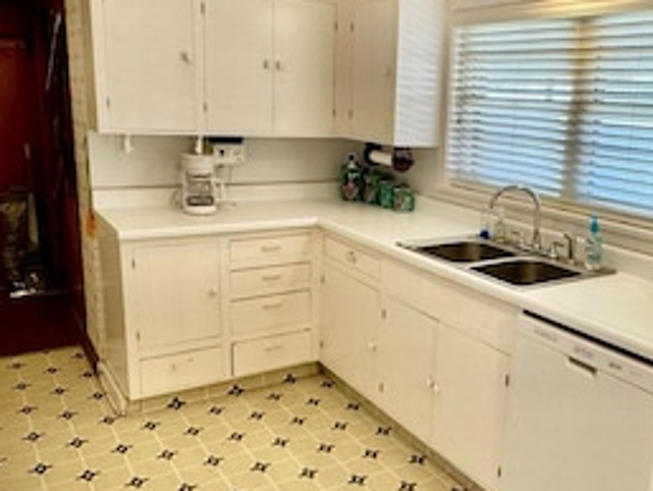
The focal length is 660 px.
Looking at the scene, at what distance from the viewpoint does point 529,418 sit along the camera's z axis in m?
2.11

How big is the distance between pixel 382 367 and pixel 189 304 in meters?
0.98

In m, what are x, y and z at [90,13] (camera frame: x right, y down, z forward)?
(-1.01, -1.04, 3.26)

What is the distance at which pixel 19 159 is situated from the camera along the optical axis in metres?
5.21

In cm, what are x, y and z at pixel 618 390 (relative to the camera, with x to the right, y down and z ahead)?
(85, 42, 175)

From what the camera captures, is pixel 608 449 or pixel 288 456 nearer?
pixel 608 449

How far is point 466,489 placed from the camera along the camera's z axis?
2.60 metres

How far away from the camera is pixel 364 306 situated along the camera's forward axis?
3.16m

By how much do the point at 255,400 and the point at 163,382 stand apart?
454mm

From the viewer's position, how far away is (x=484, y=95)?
3.27m

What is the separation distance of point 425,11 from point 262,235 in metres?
1.41

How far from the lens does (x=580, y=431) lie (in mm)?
1900

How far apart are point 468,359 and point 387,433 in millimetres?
827

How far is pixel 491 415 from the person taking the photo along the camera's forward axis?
2.33 meters

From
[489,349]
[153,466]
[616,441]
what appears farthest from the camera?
[153,466]

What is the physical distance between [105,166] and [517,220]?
2.13 meters

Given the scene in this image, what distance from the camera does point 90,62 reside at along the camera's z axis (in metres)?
3.38

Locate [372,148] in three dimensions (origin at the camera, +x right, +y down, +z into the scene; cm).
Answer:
(32, -59, 403)

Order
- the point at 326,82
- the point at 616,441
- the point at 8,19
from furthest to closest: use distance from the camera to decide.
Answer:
1. the point at 8,19
2. the point at 326,82
3. the point at 616,441

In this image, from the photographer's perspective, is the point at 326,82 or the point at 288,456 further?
the point at 326,82

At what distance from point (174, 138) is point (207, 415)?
1486 mm

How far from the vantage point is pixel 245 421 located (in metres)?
3.29

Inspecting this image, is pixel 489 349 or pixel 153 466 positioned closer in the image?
pixel 489 349
